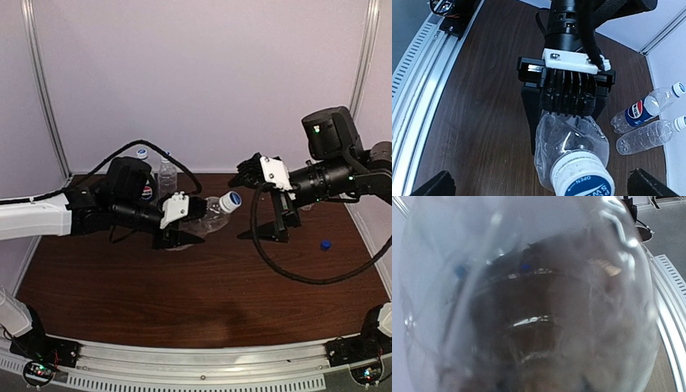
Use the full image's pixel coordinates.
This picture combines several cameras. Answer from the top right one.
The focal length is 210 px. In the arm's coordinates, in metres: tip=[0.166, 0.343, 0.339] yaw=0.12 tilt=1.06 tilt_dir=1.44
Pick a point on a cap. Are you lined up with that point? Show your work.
Cap: at (582, 190)
Where the gripper would land if it went straight down: (472, 192)
Offset right in the image ≈ 0.017 m
Offset up in the image ≈ -0.004 m
Image right, in the arm's axes = (cos(yaw), sin(yaw)) = (cos(0.12), sin(0.12)) = (0.993, 0.120)
Image up, in the arm's axes = (-sin(yaw), cos(yaw)) = (-0.120, 0.993)
Move = offset right × image right + offset up × image up = 0.017 × (0.993, 0.120) + (-0.004) × (-0.120, 0.993) = (0.017, -0.002) m
Target = tip + move = (0.166, 0.343) + (0.017, -0.002) = (0.183, 0.341) m
Distance to move = √(0.017² + (-0.002)²) = 0.017 m
Lined up (within 0.02 m)? 0.017 < 0.02, so yes
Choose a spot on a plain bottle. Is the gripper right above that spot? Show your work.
Plain bottle: at (649, 136)
Where the gripper would land if it went straight down: (472, 192)
Offset right in the image ≈ 0.371 m
Offset up in the image ≈ 0.111 m
Image right, in the arm's axes = (cos(yaw), sin(yaw)) = (cos(0.12), sin(0.12)) = (0.993, 0.120)
Image up, in the arm's axes = (-sin(yaw), cos(yaw)) = (-0.120, 0.993)
Move = offset right × image right + offset up × image up = 0.371 × (0.993, 0.120) + 0.111 × (-0.120, 0.993) = (0.355, 0.155) m
Target = tip + move = (0.166, 0.343) + (0.355, 0.155) = (0.521, 0.498) m
Distance to move = √(0.355² + 0.155²) = 0.387 m
Lined up (within 0.02 m)? 0.387 ≥ 0.02, so no
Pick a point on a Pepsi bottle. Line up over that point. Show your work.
Pepsi bottle: at (644, 109)
Where the gripper would land if it went straight down: (472, 192)
Offset right in the image ≈ 0.357 m
Offset up in the image ≈ 0.177 m
Image right, in the arm's axes = (cos(yaw), sin(yaw)) = (cos(0.12), sin(0.12)) = (0.993, 0.120)
Image up, in the arm's axes = (-sin(yaw), cos(yaw)) = (-0.120, 0.993)
Move = offset right × image right + offset up × image up = 0.357 × (0.993, 0.120) + 0.177 × (-0.120, 0.993) = (0.333, 0.219) m
Target = tip + move = (0.166, 0.343) + (0.333, 0.219) = (0.499, 0.562) m
Distance to move = √(0.333² + 0.219²) = 0.399 m
Lined up to begin with (within 0.02 m)? 0.399 ≥ 0.02, so no
